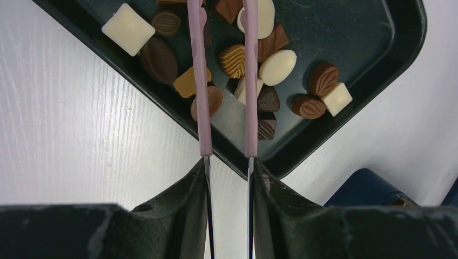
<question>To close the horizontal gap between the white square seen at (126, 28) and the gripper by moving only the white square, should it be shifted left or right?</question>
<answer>right</answer>
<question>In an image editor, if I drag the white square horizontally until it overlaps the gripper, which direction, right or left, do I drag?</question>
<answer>right</answer>
